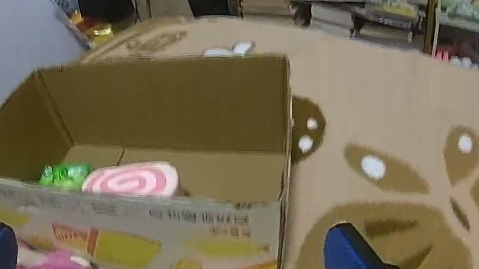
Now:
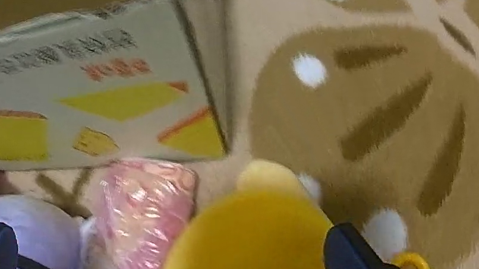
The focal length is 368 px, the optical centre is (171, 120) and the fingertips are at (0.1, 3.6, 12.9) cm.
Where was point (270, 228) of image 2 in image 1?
out of view
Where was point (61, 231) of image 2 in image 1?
out of view
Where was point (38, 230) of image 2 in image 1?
out of view
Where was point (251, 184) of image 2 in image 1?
out of view
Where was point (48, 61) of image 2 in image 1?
[187, 219]
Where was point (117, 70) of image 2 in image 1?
[230, 232]
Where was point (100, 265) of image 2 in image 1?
out of view
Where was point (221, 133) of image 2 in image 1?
out of view
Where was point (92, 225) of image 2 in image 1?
out of view
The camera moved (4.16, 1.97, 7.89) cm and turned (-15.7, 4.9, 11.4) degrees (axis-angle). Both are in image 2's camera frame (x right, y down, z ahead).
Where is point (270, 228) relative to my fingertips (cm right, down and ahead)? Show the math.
Same point in image 1: out of view, so can't triangulate
Depth: about 12.7 cm
Right of the camera: about 3.6 cm
Down from the camera: about 4.0 cm
Offset = (right, down, depth) - fingertips = (3.6, 4.0, 12.7) - (0.1, 3.6, 12.9) = (3.5, 0.4, -0.2) cm
If I closed now, would that point be between the fingertips? maybe
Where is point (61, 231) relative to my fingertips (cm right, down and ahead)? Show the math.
Same point in image 1: out of view, so can't triangulate
Depth: about 16.1 cm
Right of the camera: about -5.1 cm
Down from the camera: about 5.2 cm
Offset = (right, down, depth) - fingertips = (-5.1, 5.2, 16.1) - (0.1, 3.6, 12.9) = (-5.2, 1.6, 3.2) cm
If I closed now, would that point be between the fingertips? no
